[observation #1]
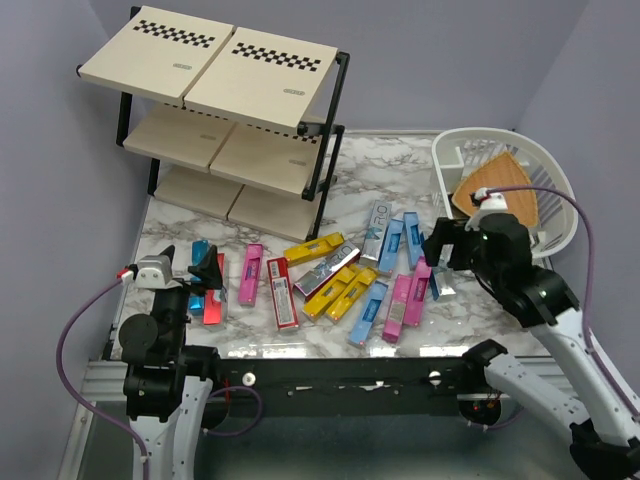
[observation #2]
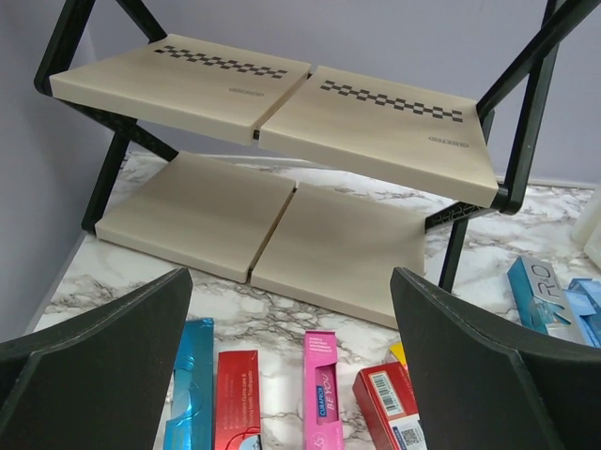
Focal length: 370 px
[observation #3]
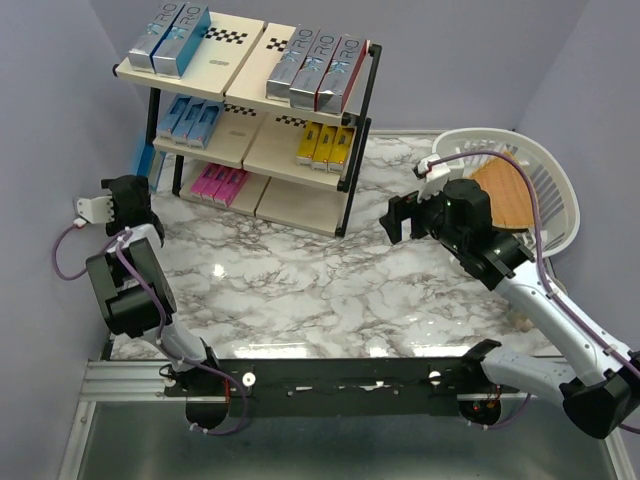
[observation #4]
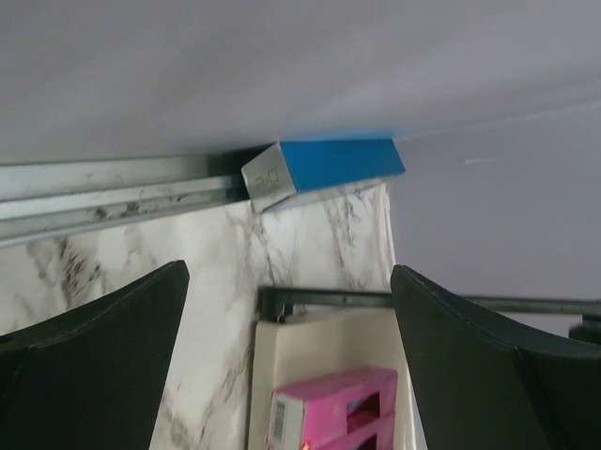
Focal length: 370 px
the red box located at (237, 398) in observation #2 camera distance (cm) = 34
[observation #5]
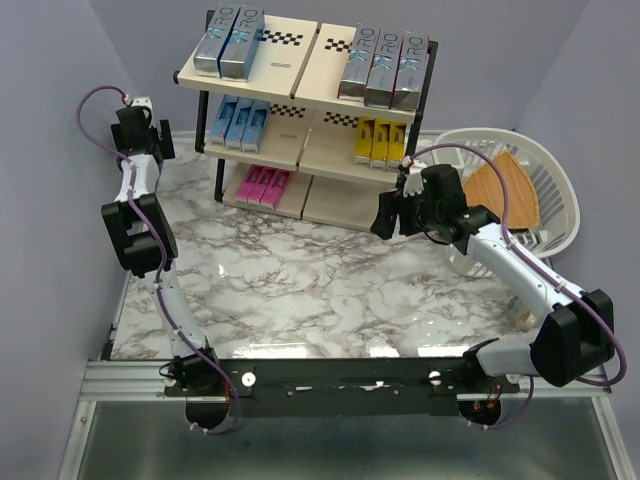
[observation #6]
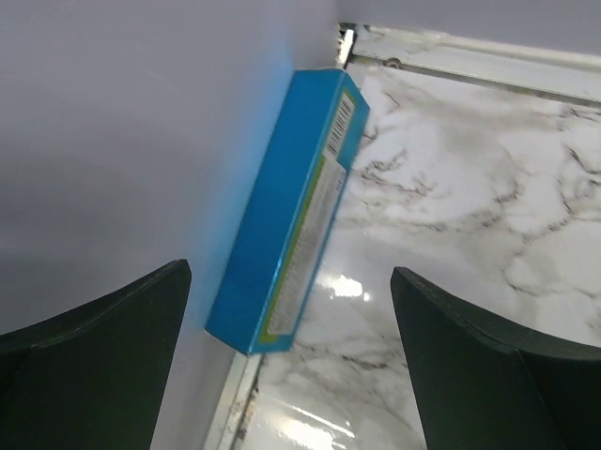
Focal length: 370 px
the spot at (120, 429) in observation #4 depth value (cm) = 10
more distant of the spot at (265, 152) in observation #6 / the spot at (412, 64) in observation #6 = spot at (412, 64) in observation #6
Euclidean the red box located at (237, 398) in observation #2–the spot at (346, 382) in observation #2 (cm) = 14
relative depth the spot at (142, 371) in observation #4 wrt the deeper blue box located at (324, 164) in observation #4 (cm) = -18
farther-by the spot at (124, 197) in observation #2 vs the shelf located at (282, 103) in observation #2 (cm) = 19
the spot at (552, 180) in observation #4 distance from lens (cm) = 39
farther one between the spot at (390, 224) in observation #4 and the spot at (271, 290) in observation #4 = spot at (390, 224) in observation #4
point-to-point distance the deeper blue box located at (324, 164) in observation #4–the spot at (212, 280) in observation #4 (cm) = 13
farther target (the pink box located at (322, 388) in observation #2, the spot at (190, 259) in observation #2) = spot at (190, 259) in observation #2
